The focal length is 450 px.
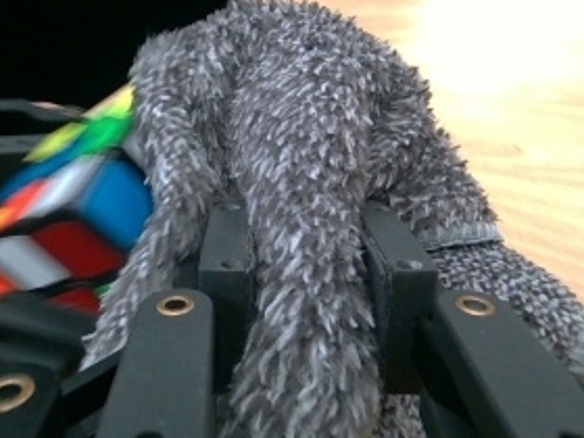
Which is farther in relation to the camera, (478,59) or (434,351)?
(478,59)

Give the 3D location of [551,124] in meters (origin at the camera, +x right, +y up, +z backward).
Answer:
(0.159, 0.058, -0.287)

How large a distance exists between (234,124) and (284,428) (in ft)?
0.209

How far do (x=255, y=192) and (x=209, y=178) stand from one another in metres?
0.012

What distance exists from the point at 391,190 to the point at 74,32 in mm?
1084

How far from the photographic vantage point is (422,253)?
0.081 metres

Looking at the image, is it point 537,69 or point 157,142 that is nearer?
point 157,142

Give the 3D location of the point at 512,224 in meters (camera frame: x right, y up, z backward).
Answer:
(0.113, -0.003, -0.241)

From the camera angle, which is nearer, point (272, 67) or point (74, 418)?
point (74, 418)

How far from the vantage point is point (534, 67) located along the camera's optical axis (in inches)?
13.07

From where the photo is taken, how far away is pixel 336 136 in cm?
9.4

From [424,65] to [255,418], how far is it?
362 millimetres

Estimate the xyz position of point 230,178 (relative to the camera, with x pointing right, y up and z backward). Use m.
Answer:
(-0.013, 0.009, -0.097)

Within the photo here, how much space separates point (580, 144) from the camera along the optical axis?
268 millimetres

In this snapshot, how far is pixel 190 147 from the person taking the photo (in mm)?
97

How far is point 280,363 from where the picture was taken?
70 millimetres

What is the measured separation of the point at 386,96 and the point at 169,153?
6.4 centimetres

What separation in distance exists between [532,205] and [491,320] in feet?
0.663

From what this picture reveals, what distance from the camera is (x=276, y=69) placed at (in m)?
0.106

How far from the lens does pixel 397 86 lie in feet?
0.425

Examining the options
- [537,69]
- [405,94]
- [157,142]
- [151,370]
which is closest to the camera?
[151,370]

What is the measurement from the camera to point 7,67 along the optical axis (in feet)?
2.929

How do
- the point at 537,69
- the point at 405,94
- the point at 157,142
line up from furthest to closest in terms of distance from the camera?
the point at 537,69, the point at 405,94, the point at 157,142
